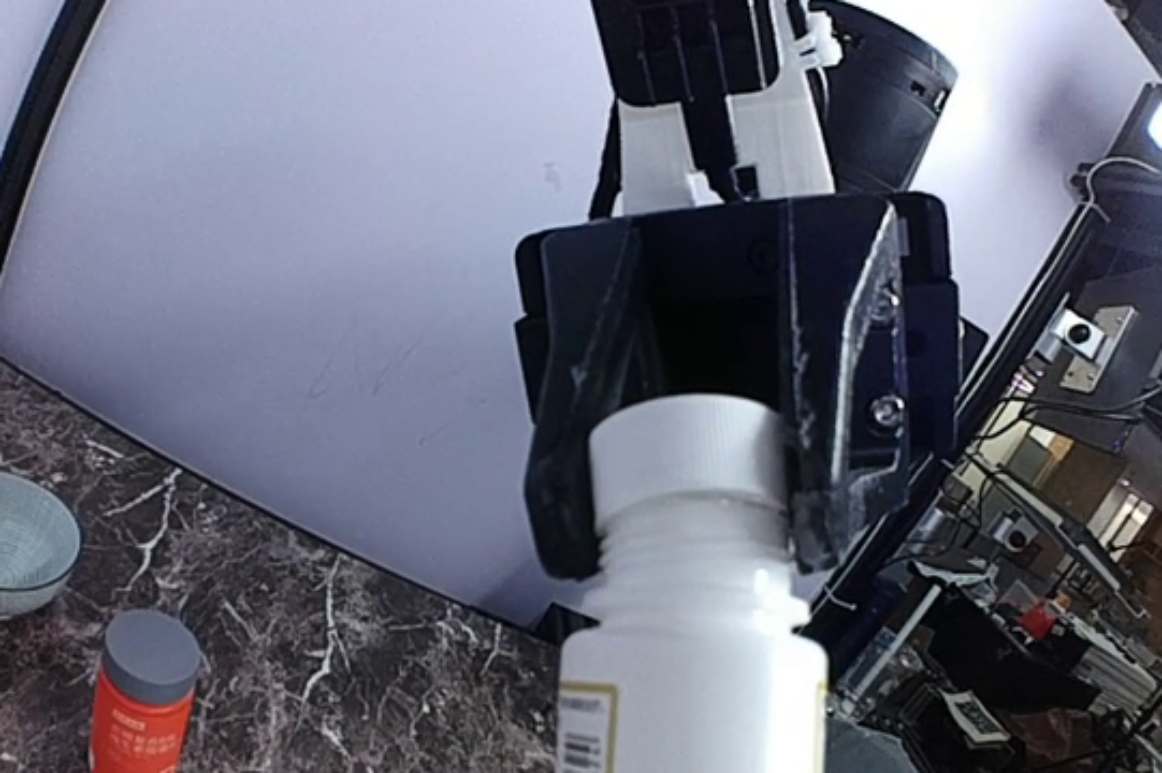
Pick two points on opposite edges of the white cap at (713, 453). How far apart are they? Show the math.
Actual size ≈ 2.4 cm
Edges: (591, 465), (781, 447)
Size in pixels = √((781 - 591)² + (465 - 447)²) = 191 px
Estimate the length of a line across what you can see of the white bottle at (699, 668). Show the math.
Actual size ≈ 3.2 cm
Edges: (562, 665), (826, 671)
Size in pixels = √((826 - 562)² + (671 - 665)²) = 264 px
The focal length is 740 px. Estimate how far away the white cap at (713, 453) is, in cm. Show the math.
Distance = focal length · actual size / size in pixels = 740 · 2.4 / 191 = 9.3 cm
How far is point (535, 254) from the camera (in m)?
0.167
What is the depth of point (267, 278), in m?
0.607
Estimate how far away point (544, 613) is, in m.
0.783
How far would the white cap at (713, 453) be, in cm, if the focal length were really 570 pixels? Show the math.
Distance = focal length · actual size / size in pixels = 570 · 2.4 / 191 = 7.2 cm
